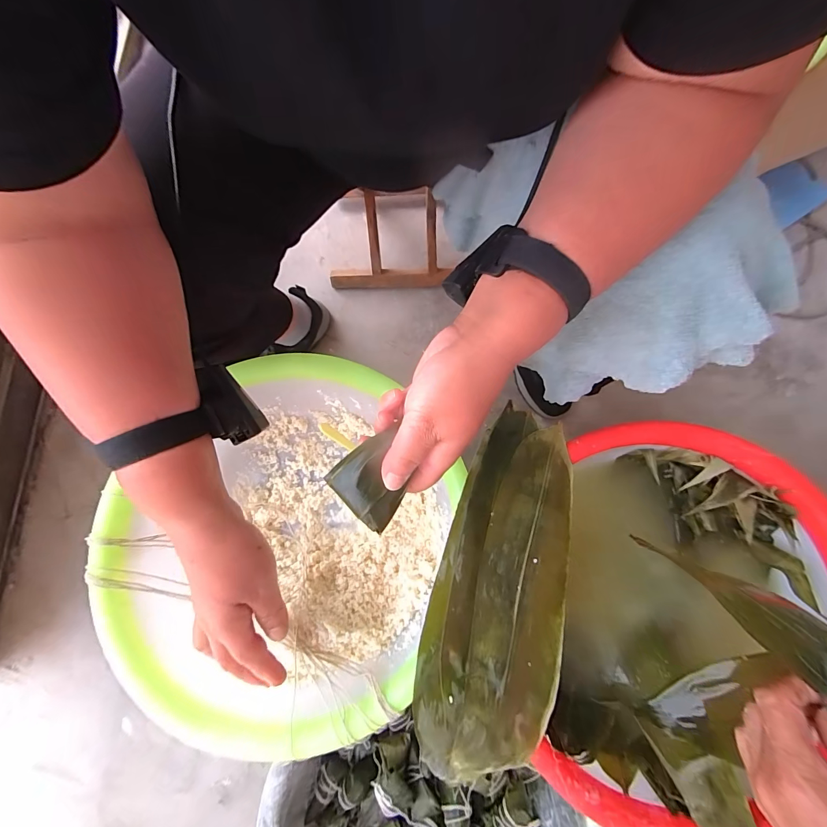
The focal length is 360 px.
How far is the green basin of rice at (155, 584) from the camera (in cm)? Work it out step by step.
Endpoints: (255, 358), (255, 761)
True span ≈ 44.2 cm
Apparent span = 761 − 358 = 403 px
Depth = focal length × true span / apparent span = 360 × 44.2 / 403 = 39.5 cm
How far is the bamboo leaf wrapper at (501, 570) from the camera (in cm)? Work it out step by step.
Endpoints: (508, 401), (466, 780)
True span ≈ 37.0 cm
Apparent span = √((508 − 466)² + (780 − 401)²) = 381 px
Depth = focal length × true span / apparent span = 360 × 37.0 / 381 = 35.0 cm
